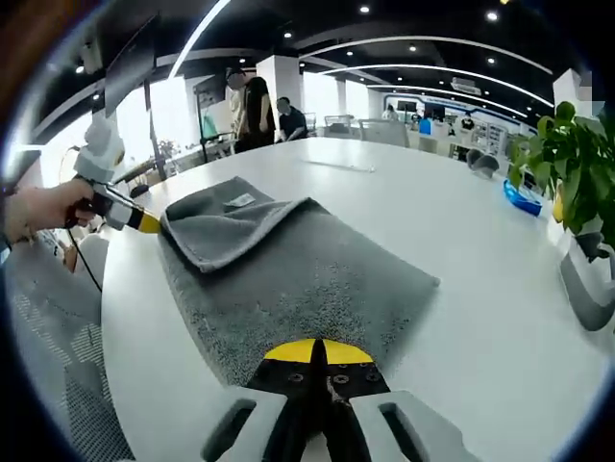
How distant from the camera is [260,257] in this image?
0.17 meters

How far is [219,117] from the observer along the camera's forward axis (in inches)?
120.21

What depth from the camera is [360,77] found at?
15.052 ft

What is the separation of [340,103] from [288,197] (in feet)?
19.67

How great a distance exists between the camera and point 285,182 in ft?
1.36

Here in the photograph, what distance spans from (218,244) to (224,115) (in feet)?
13.67

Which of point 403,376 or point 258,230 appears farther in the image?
point 258,230

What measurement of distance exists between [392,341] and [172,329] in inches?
6.60

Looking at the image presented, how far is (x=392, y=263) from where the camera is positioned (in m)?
0.17

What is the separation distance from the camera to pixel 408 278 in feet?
0.50

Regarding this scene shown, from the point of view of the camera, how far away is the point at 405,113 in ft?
13.11

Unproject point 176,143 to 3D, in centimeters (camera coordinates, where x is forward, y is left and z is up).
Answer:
(233.6, 215.7, 155.6)

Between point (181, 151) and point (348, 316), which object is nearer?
point (348, 316)

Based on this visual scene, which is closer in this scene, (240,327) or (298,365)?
(298,365)

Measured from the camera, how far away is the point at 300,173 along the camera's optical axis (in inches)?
18.45

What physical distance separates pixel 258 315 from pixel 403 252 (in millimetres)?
156

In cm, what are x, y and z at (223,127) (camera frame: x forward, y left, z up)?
(321.6, 179.1, 228.0)

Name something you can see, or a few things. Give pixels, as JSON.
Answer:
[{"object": "potted plant", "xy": [574, 169]}]
